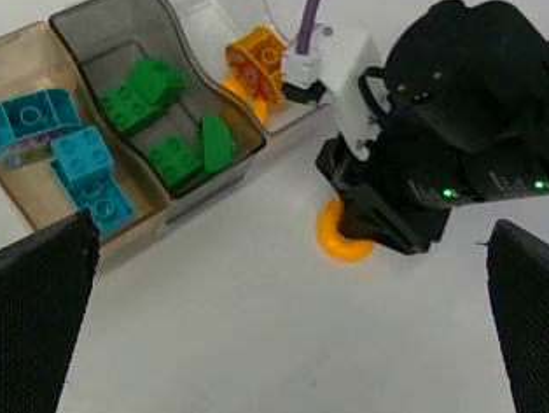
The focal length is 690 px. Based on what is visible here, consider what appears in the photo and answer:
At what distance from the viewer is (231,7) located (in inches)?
23.27

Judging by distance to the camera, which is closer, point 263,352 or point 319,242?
point 263,352

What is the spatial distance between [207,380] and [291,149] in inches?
7.54

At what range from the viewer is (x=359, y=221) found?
48.6 cm

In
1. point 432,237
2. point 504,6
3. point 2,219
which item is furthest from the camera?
point 2,219

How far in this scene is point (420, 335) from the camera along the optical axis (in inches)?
20.70

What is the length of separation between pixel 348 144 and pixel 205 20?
236 millimetres

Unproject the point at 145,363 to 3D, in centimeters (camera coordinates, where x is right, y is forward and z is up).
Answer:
(-8.5, 47.4, -10.4)

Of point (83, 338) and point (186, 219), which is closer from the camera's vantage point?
point (83, 338)

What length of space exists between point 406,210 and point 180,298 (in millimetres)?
174

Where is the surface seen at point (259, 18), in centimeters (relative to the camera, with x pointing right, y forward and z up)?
(-1.3, 59.4, 16.6)

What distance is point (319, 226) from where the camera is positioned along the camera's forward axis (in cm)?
53.3

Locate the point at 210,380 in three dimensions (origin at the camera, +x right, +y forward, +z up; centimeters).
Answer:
(-4.2, 47.9, -11.7)

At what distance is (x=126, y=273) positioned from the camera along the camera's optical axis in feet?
1.612

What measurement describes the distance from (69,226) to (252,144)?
35.6 centimetres

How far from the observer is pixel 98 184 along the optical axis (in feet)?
1.581

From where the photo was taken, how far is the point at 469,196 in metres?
0.388

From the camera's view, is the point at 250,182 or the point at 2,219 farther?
the point at 250,182

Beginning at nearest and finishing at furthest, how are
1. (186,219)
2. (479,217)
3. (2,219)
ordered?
(2,219), (186,219), (479,217)

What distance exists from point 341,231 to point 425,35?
0.715 ft

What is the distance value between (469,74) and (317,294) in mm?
257

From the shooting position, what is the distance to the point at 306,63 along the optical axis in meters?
0.376

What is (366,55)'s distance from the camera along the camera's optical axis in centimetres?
39.9
